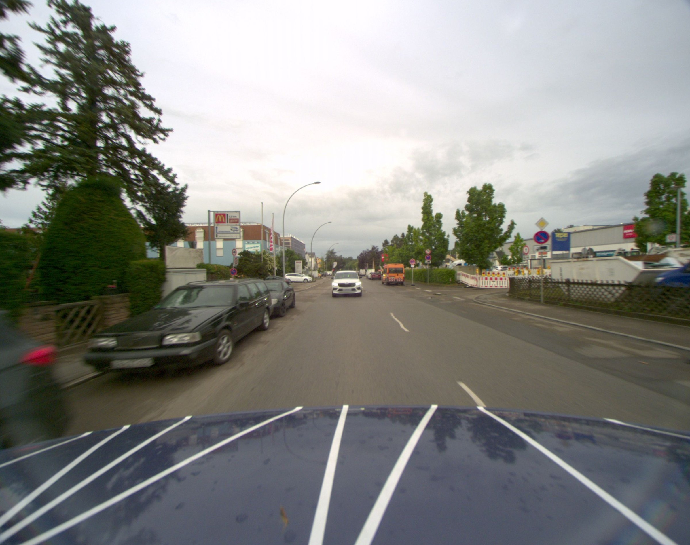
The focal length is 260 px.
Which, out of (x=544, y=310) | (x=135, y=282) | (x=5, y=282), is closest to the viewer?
(x=5, y=282)

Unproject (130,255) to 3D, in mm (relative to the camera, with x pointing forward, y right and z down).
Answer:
(7331, -5968, -474)

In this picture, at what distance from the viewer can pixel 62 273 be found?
640 centimetres

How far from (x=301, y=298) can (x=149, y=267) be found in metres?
10.5

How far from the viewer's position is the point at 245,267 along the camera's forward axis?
22.8 metres

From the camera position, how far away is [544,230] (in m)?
11.3

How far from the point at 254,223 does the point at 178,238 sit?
40812 mm

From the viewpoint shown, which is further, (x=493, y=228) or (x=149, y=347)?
(x=493, y=228)

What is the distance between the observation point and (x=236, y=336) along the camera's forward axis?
16.8 feet

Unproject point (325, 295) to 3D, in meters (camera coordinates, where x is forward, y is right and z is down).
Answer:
(18.21, -1.36, 1.63)

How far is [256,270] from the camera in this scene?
23.1 metres

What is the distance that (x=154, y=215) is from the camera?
11524 millimetres

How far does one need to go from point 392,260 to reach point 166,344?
51125 millimetres

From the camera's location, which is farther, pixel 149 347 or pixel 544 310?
pixel 544 310

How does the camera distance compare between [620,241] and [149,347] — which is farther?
[620,241]

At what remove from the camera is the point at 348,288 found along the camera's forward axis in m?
16.8

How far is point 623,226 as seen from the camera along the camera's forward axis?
42210mm

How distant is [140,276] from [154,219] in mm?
5676

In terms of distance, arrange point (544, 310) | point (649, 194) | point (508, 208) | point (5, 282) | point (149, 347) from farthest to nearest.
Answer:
point (649, 194), point (508, 208), point (544, 310), point (5, 282), point (149, 347)

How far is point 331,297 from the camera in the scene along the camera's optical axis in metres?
17.2

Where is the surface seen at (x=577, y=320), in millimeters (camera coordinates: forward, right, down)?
(8511, 7584, 1552)

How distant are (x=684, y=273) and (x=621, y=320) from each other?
193 centimetres

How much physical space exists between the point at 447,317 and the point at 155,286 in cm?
942
